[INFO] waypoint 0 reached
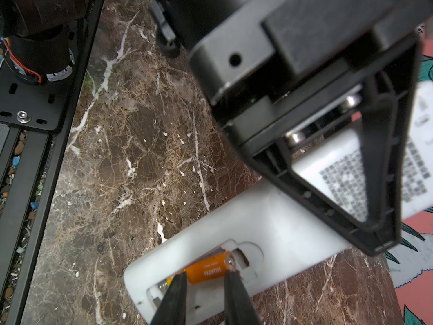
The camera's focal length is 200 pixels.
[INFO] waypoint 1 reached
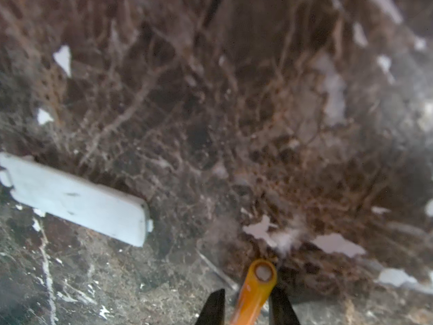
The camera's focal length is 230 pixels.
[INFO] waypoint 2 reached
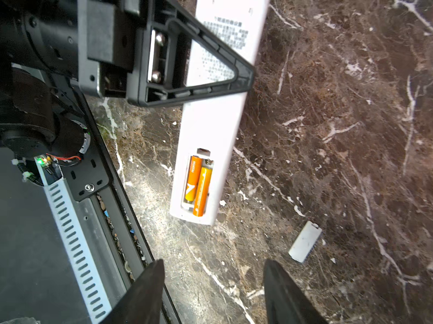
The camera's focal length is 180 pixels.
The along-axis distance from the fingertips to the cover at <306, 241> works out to 0.145 m.
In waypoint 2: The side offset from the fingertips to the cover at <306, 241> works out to 0.150 m right.
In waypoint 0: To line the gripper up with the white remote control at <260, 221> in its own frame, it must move 0.023 m up.
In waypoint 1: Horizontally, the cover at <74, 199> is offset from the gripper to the left.
